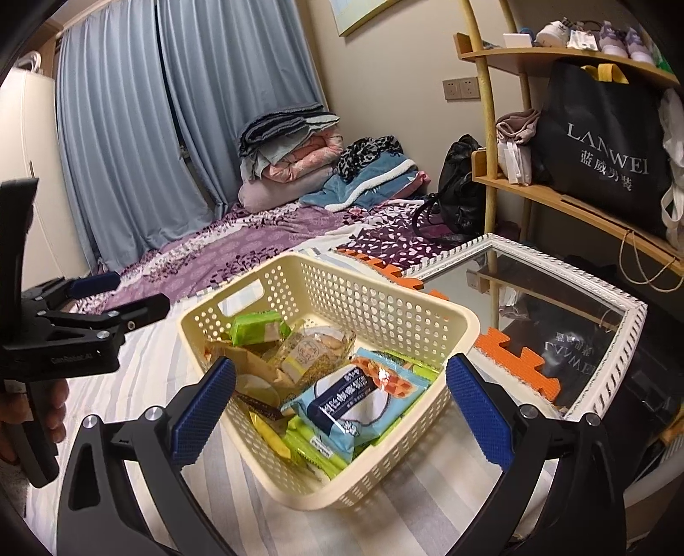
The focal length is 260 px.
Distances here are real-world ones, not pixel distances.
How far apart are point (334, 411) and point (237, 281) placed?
229 millimetres

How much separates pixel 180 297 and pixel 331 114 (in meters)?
1.190

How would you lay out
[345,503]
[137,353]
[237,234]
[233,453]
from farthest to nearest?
[237,234], [137,353], [233,453], [345,503]

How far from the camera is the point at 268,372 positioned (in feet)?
0.704

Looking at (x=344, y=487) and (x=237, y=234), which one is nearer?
(x=344, y=487)

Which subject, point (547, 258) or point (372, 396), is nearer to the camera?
point (372, 396)

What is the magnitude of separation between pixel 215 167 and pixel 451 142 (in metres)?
1.328

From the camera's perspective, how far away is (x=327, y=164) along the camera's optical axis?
4.353 feet

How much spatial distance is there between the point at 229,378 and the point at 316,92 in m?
1.869

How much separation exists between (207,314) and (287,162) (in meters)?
1.174

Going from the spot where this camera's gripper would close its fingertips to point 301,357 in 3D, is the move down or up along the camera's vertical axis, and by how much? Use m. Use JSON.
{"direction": "down", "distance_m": 0.028}

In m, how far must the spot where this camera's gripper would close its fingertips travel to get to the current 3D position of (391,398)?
0.103

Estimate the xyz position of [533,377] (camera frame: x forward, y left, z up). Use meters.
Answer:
(0.218, -0.212, -0.105)

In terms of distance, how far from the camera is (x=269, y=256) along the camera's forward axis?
89.2 cm

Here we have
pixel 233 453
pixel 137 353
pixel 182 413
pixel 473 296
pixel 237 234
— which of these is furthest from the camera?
pixel 237 234

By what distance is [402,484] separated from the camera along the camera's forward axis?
170 mm

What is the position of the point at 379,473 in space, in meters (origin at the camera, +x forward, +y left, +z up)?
(0.168, -0.031, -0.154)

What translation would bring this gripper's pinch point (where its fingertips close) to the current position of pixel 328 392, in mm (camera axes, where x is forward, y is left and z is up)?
(63, 11, -50)

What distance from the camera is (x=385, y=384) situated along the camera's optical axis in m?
0.211

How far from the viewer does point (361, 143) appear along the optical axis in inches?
47.54

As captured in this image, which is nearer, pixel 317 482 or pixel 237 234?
pixel 317 482

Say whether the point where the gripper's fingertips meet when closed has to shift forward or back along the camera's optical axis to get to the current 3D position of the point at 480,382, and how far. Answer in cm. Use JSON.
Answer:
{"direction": "back", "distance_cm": 4.6}

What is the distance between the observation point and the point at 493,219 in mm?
566

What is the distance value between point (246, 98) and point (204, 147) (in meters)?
0.461

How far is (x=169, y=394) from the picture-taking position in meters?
0.306

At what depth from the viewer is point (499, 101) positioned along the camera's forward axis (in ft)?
1.932

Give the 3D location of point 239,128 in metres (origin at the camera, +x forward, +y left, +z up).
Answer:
(1.430, 0.672, 1.015)
